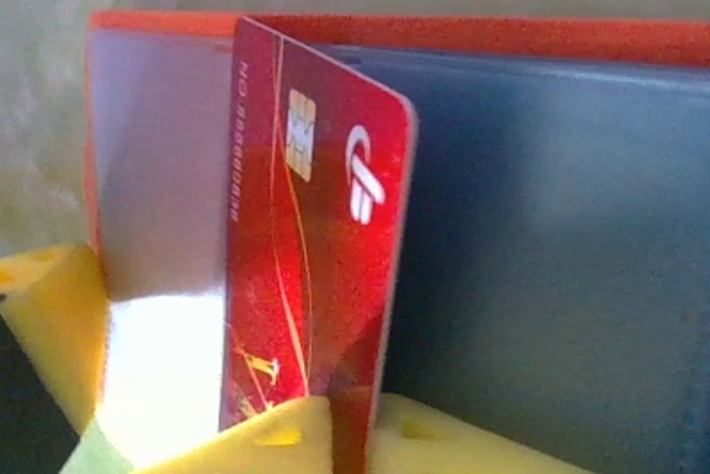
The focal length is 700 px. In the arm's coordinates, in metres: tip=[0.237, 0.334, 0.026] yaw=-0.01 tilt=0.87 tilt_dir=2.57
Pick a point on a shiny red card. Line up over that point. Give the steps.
Shiny red card: pixel (306, 246)
Going straight down, the gripper lands at: (415, 403)
Gap right in the image ≈ -0.002 m
Gap up in the image ≈ 0.025 m
Image right, in the arm's axes = (cos(yaw), sin(yaw)) = (cos(-0.01), sin(-0.01)) = (1.000, -0.010)
Image up, in the arm's axes = (-sin(yaw), cos(yaw)) = (0.010, 1.000)
Move = gap right × image right + gap up × image up = -0.002 × (1.000, -0.010) + 0.025 × (0.010, 1.000) = (-0.002, 0.025) m
New position = tip + move = (0.237, 0.334) + (-0.002, 0.025) = (0.235, 0.359) m
Distance to move = √((-0.002)² + 0.025²) = 0.025 m
Lined up before the move (within 0.02 m)? 0.025 ≥ 0.02, so no
